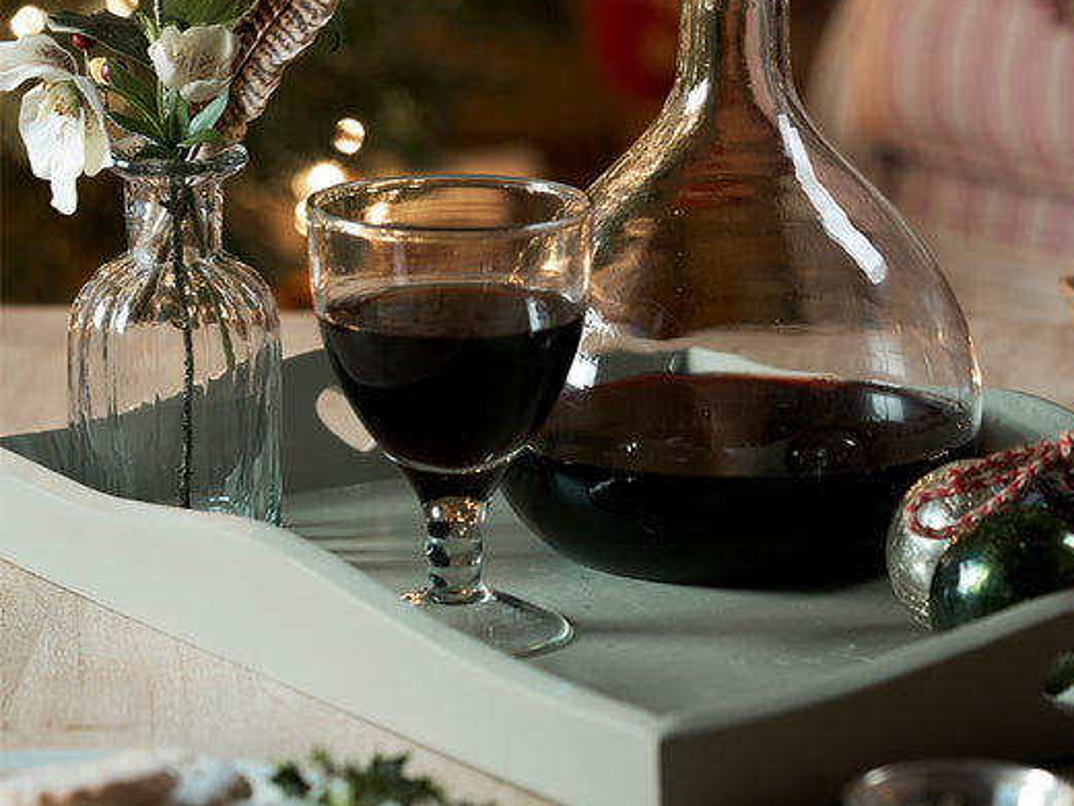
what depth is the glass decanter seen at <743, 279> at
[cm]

It's roughly 109.0 centimetres from the lens.

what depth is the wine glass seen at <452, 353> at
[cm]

It's roughly 98.2 centimetres from the lens.

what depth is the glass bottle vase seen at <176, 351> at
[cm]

It's roughly 110.1 centimetres from the lens.

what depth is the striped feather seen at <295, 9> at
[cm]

It's roughly 105.7 centimetres from the lens.

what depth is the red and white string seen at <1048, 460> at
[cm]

It's roughly 102.2 centimetres from the lens.

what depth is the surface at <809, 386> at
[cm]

It's roughly 108.8 centimetres from the lens.

